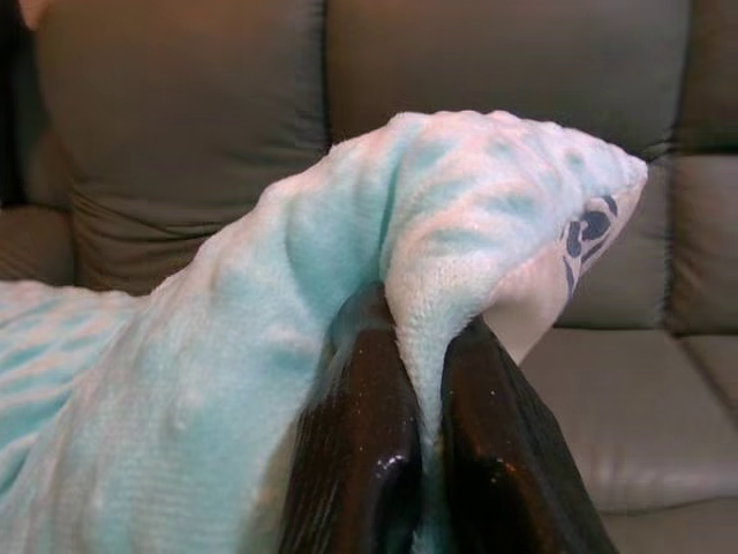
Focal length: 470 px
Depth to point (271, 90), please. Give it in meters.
0.818 m
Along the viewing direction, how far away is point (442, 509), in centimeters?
6.5 cm
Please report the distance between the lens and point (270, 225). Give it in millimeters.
110 mm
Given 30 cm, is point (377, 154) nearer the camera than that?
yes
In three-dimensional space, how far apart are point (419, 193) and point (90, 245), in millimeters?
974 mm
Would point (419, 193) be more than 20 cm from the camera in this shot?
no
